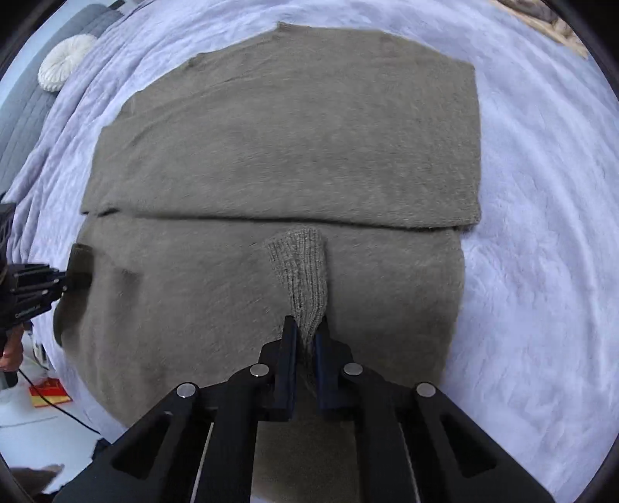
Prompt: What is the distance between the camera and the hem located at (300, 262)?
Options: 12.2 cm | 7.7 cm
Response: 12.2 cm

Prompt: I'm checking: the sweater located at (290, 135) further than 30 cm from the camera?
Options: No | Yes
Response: No

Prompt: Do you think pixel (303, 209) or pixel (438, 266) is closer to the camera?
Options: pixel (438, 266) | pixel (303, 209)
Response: pixel (438, 266)

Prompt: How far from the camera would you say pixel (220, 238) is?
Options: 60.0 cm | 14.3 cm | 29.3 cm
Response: 14.3 cm

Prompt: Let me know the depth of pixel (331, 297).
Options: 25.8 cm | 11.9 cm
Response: 11.9 cm

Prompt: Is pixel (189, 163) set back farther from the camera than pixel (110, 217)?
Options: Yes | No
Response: No

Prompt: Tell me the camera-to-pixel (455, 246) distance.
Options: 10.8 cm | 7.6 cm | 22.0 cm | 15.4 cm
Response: 10.8 cm

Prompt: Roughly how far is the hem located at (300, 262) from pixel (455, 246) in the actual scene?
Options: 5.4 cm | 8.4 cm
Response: 8.4 cm

